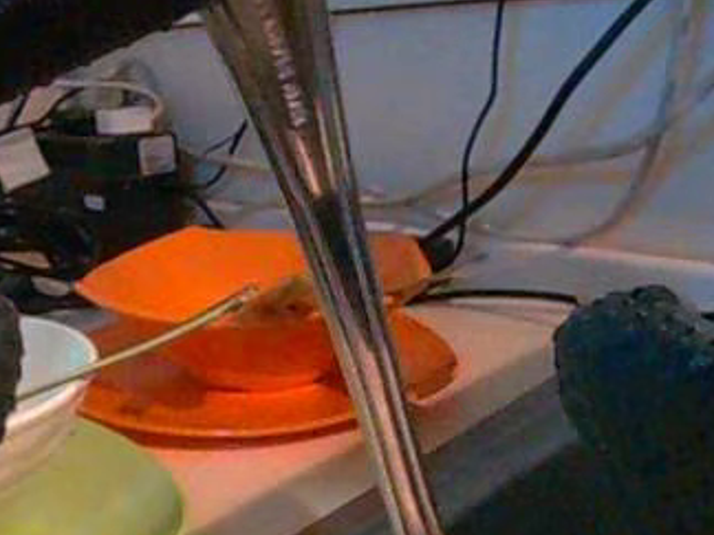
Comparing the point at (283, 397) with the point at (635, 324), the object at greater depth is the point at (283, 397).
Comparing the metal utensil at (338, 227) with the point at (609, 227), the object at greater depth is the point at (609, 227).
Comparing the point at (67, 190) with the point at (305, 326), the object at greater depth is the point at (67, 190).
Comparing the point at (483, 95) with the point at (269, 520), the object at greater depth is the point at (483, 95).
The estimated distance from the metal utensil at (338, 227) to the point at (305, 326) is 0.302 meters.
